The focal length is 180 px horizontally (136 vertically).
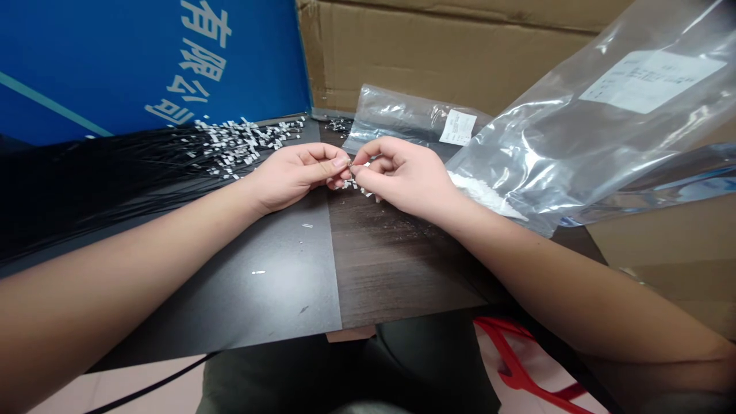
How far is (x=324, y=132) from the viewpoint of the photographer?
1.179 feet

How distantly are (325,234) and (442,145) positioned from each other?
0.908 feet

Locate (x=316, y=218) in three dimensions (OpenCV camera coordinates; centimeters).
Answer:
(-6.1, 1.9, 25.2)

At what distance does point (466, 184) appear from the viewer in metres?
0.27

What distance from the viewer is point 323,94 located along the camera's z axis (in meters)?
0.31

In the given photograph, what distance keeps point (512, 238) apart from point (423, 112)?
0.28 m

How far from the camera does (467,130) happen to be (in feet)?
1.01

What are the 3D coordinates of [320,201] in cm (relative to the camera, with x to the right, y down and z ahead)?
(-6.0, -1.4, 26.8)

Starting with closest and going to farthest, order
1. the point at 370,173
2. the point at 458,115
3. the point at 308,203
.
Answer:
the point at 370,173 < the point at 308,203 < the point at 458,115

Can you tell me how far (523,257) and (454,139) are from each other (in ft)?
0.83

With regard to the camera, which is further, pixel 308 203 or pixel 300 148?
pixel 308 203

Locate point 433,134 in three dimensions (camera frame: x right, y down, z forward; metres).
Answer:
(0.123, -0.167, 0.312)

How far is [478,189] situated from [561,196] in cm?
8.9

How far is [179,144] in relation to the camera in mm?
268

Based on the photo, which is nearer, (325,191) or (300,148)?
(300,148)

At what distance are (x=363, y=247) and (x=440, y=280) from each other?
4.15 inches

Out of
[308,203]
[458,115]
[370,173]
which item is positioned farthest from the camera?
[458,115]

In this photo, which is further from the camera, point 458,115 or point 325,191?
point 458,115

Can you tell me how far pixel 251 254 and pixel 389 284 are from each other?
0.561ft

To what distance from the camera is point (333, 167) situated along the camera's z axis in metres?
0.21

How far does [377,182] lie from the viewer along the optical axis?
181mm

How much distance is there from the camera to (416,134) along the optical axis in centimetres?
31.7

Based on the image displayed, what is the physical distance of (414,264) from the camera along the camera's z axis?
0.23 metres
